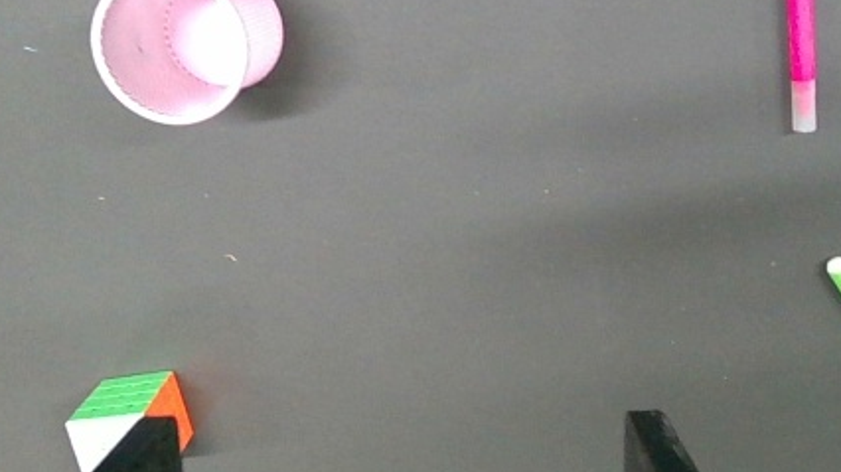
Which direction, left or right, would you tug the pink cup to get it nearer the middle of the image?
right
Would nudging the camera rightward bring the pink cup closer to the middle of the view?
no
